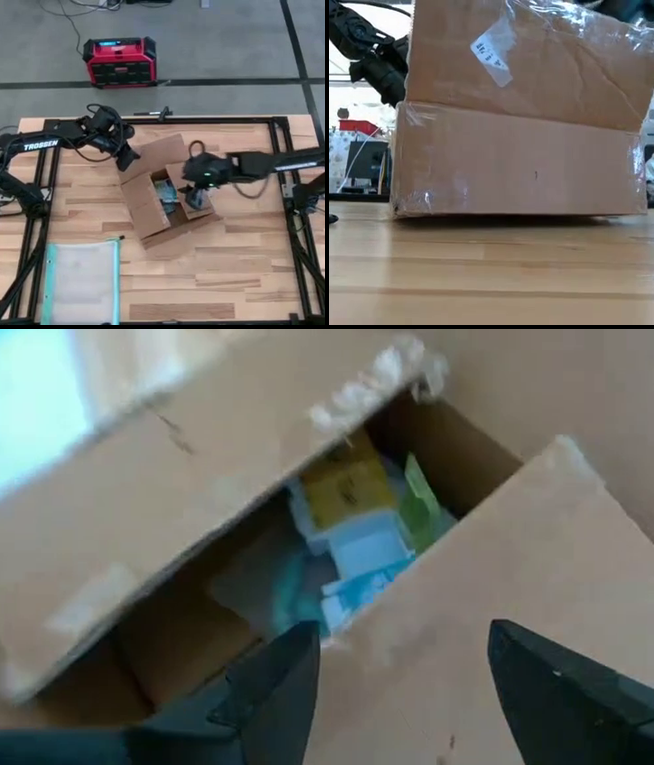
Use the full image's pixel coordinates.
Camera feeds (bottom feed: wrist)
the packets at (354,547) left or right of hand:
Left.
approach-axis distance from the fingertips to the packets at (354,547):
0.11 meters.
